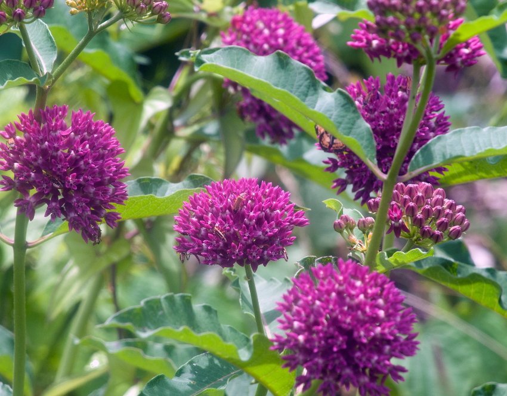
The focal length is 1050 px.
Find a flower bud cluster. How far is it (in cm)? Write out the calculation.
Pixel: (423, 214)
Edge pixels: (368, 201), (469, 226)
Size in pixels = √((469 − 368)² + (226 − 201)²) = 104 px
Actual size ≈ 5.6 cm
Depth = focal length × actual size / size in pixels = 1050 × 5.6 / 104 = 56.5 cm
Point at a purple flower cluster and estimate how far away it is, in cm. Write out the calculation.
Pixel: (408, 38)
Edge pixels: (354, 32), (485, 52)
Size in pixels = √((485 − 354)² + (52 − 32)²) = 133 px
Actual size ≈ 6.9 cm
Depth = focal length × actual size / size in pixels = 1050 × 6.9 / 133 = 54.5 cm
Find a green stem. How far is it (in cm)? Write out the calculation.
Pixel: (402, 149)
Edge pixels: (366, 263), (430, 50)
Size in pixels = √((430 − 366)² + (263 − 50)²) = 222 px
Actual size ≈ 11.0 cm
Depth = focal length × actual size / size in pixels = 1050 × 11.0 / 222 = 52.0 cm
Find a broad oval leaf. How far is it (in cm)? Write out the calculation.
Pixel: (293, 91)
Edge pixels: (182, 52), (375, 147)
Size in pixels = √((375 − 182)² + (147 − 52)²) = 215 px
Actual size ≈ 11.3 cm
Depth = focal length × actual size / size in pixels = 1050 × 11.3 / 215 = 55.2 cm
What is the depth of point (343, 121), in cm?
54.2
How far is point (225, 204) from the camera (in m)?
0.556
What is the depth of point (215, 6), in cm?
79.3
